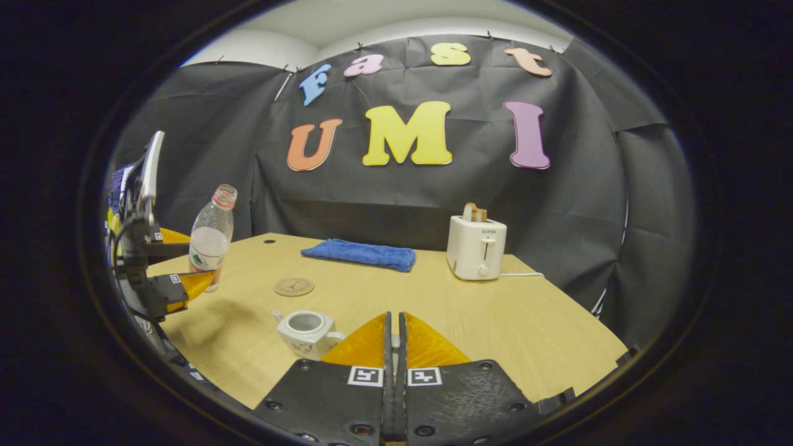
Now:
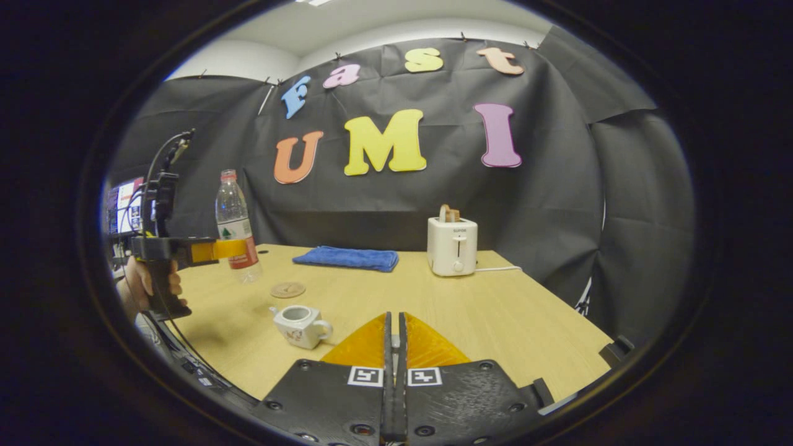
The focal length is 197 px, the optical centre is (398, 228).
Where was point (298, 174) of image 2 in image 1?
[313, 162]
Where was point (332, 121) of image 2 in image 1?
[353, 110]
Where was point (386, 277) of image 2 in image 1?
[403, 277]
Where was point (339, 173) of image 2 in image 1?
[357, 163]
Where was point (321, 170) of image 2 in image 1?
[338, 159]
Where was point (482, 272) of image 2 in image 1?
[505, 278]
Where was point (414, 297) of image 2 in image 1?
[434, 300]
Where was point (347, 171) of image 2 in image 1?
[365, 161]
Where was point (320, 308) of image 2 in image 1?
[334, 314]
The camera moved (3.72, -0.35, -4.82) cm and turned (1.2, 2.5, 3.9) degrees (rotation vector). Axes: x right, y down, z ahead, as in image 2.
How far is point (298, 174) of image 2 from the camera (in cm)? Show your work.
Same point in image 1: (313, 162)
Lens distortion: too large to triangulate
Depth by eye ≈ 86.6 cm
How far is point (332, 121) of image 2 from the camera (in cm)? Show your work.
Same point in image 1: (353, 110)
Lens distortion: too large to triangulate
Depth by eye ≈ 81.1 cm
